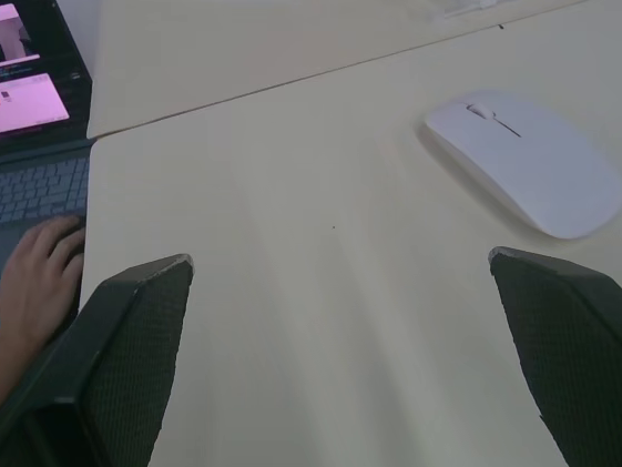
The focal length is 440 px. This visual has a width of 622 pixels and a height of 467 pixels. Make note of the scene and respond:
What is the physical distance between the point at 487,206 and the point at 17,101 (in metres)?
0.657

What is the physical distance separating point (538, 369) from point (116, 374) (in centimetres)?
7.5

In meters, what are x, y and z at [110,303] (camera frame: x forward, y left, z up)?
(0.069, 0.032, -0.011)

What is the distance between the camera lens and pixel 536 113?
0.809 feet

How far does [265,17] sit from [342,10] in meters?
0.069

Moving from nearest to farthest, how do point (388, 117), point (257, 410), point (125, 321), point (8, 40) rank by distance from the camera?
point (125, 321)
point (257, 410)
point (388, 117)
point (8, 40)

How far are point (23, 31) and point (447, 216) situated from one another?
59.7 centimetres

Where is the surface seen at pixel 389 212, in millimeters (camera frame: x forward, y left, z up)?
(241, -43, 12)

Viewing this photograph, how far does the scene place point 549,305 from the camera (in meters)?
0.079

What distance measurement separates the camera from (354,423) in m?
0.180

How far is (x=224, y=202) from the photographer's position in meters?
0.263

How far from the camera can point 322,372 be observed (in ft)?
0.638

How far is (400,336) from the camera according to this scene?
0.200 m

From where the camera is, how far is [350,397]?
18.7 cm

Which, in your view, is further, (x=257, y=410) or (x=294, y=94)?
(x=294, y=94)

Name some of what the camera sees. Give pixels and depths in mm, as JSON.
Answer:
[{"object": "dark laptop", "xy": [9, 127], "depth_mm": 630}]

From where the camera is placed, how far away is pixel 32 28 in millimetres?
543

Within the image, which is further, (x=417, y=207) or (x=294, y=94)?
(x=294, y=94)
